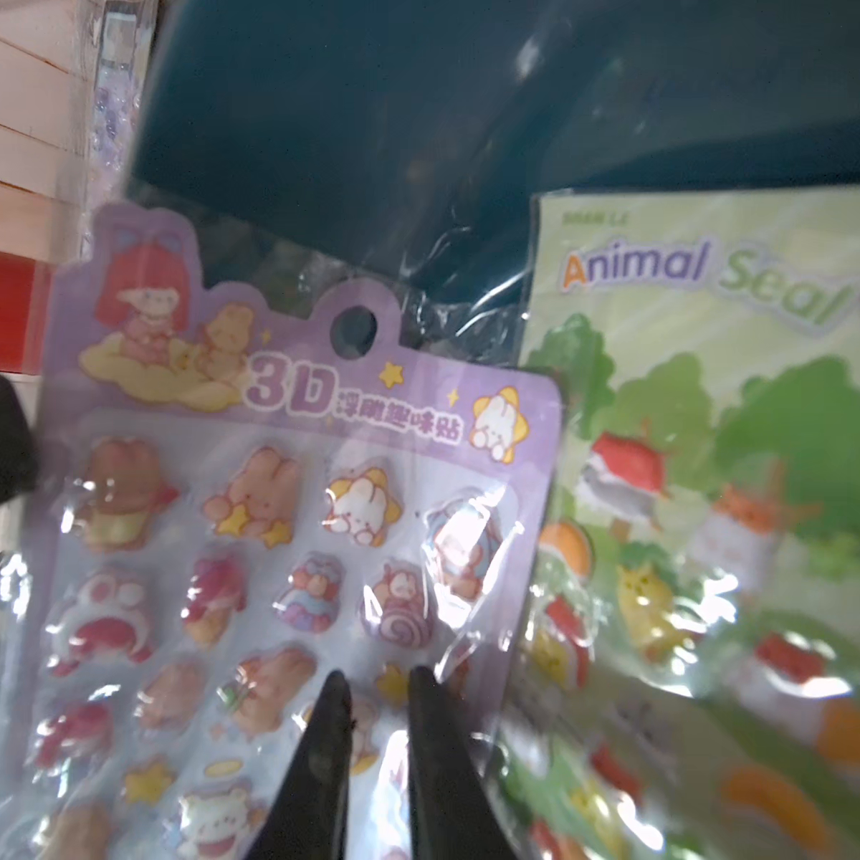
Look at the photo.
**Question:** Is the gripper to the left of the green Animal Seal sheet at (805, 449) in the image? (Y/N)
**Answer:** Y

**Question:** Tell me the up/down offset of the green Animal Seal sheet relative to the end effector's line of sight in the wrist image.
**Answer:** Should be 5.8cm up.

